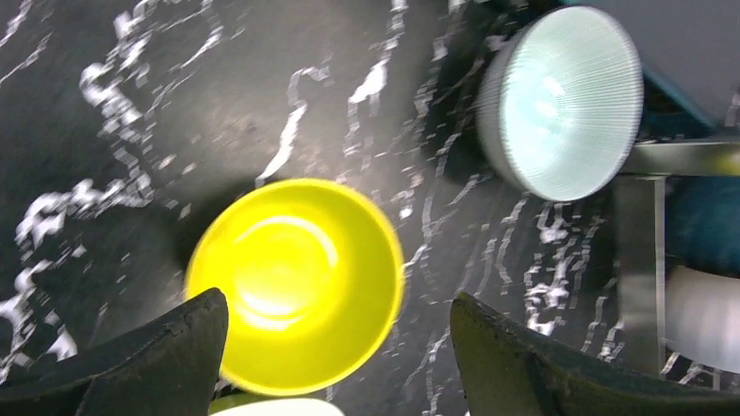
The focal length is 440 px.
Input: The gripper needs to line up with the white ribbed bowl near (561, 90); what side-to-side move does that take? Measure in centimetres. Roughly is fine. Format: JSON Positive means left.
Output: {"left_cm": -14}
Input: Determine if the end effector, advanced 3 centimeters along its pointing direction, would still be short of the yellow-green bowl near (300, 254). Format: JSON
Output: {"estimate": true}
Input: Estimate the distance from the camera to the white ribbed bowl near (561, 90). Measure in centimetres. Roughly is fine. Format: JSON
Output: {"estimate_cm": 28}
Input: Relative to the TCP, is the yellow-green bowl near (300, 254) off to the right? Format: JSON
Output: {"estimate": false}
